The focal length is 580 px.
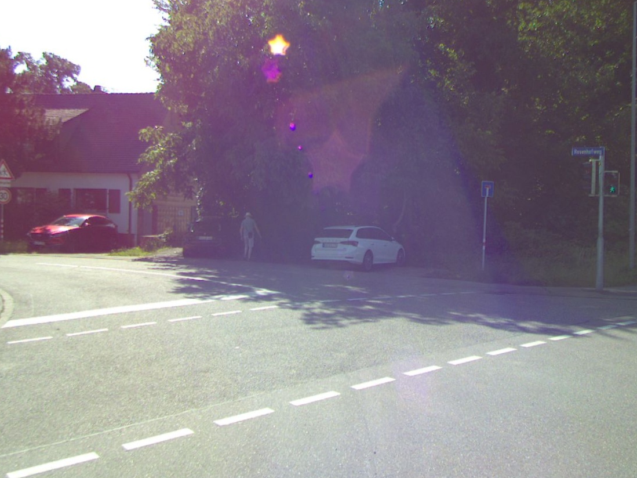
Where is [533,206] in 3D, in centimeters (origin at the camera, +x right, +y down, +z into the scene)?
(976, -144, 2588)

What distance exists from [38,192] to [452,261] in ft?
70.4

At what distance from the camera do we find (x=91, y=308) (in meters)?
9.25

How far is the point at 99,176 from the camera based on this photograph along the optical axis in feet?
95.5

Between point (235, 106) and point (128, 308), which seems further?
point (235, 106)

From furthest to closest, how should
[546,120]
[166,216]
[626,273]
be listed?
[166,216], [546,120], [626,273]

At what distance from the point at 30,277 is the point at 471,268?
13.1 m

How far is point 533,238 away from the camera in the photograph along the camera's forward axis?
802 inches

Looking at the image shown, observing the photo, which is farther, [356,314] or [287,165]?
[287,165]

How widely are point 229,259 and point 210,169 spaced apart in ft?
11.2

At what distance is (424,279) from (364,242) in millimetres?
3242

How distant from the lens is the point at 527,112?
25.0 m

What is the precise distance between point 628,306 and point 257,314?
7146mm

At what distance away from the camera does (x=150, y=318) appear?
8501mm

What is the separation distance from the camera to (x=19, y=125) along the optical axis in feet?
87.4

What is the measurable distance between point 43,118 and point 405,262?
21.4m

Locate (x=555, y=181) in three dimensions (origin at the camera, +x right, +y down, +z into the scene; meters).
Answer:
(12.22, -2.82, 29.37)

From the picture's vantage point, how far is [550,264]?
17.9 meters

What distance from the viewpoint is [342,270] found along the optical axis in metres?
17.2

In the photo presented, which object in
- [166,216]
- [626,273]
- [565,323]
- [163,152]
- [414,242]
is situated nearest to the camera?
[565,323]

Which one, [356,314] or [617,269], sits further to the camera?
[617,269]

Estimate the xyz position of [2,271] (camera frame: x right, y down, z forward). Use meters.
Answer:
(-7.83, 0.78, 14.42)

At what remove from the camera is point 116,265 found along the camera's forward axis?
53.2 ft
